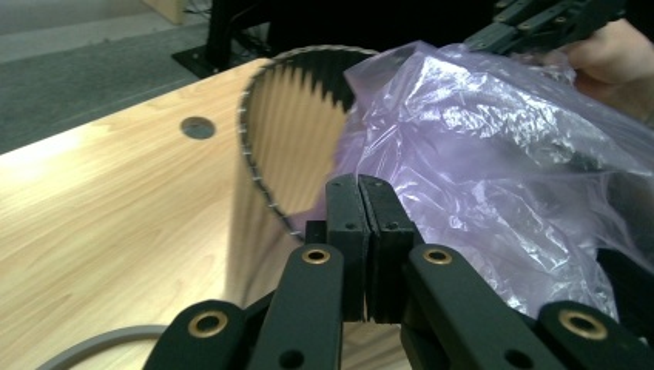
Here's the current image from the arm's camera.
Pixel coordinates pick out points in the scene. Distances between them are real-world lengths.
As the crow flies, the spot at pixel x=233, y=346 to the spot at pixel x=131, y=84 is 65.4in.
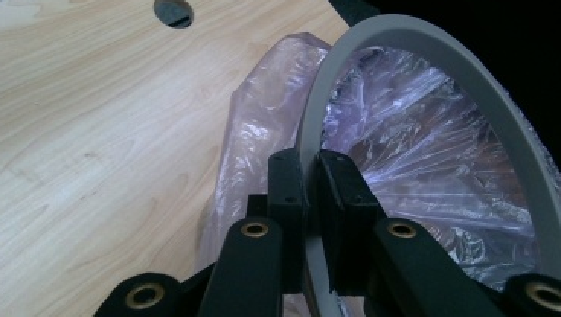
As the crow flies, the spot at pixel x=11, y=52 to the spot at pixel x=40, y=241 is 7.3in.
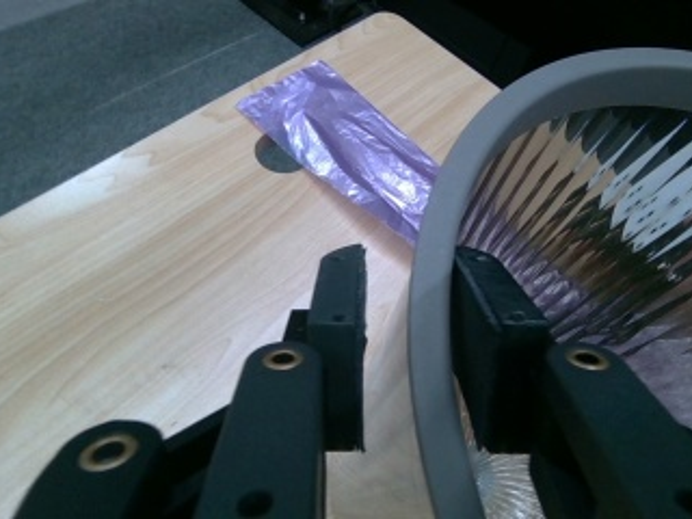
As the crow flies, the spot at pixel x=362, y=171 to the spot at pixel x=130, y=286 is 8.4in.
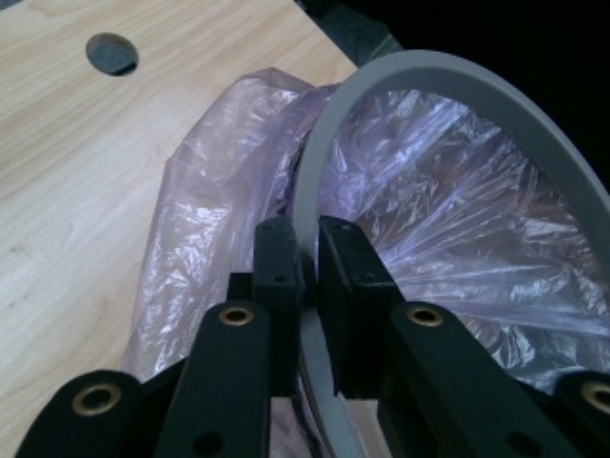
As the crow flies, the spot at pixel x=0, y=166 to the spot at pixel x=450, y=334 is 14.5in.
